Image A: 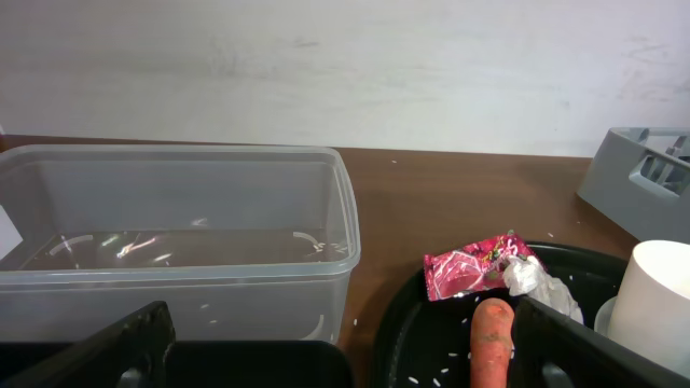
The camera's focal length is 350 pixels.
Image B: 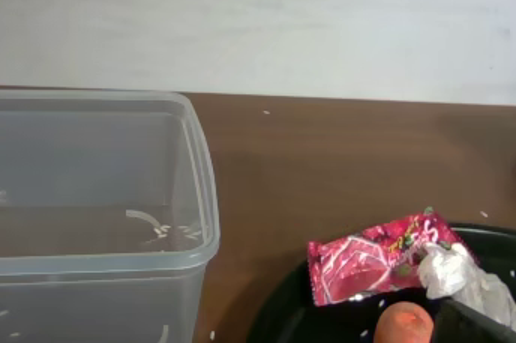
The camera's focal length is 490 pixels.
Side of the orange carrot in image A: right.
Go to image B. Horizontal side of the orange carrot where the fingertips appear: left
